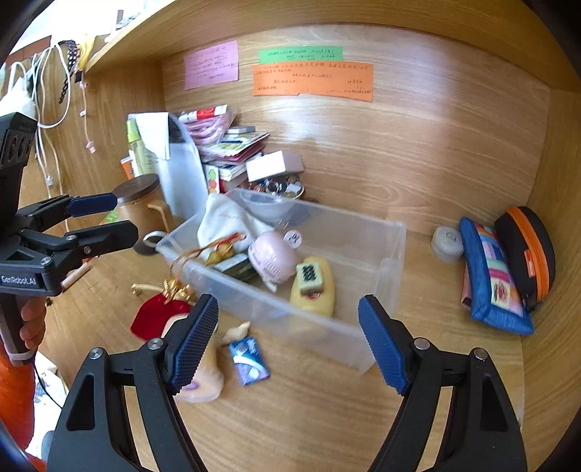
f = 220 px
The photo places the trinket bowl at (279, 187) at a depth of 363 millimeters.
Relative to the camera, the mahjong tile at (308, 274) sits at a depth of 233 millimeters.
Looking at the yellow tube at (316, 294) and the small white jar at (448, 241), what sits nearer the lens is the yellow tube.
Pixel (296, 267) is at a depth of 243 millimeters.
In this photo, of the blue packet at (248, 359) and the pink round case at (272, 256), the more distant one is the pink round case.
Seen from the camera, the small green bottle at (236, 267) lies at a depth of 241 millimeters.
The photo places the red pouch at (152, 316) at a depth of 220 millimeters.
